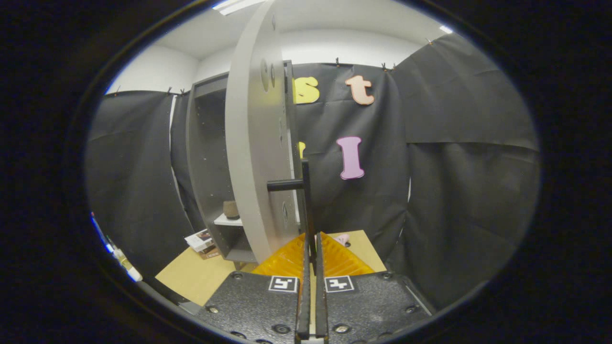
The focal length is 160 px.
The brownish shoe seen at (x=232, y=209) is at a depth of 50.9cm.
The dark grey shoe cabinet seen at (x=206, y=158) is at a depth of 52.9cm.
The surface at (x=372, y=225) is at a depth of 111.3cm.
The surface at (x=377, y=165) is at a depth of 101.0cm.
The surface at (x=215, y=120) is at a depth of 58.0cm.
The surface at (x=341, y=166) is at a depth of 102.3cm.
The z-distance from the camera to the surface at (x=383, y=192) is 104.8cm.
